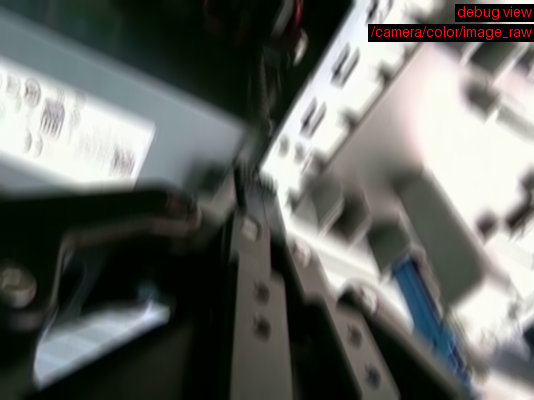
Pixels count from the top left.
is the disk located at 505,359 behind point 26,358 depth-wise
Yep

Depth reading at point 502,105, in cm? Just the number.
33.8

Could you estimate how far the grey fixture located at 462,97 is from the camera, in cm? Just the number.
36.0

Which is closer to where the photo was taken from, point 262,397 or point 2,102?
point 262,397

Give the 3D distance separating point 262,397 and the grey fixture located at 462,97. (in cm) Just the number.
34.0

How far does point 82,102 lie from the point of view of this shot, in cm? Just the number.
19.5

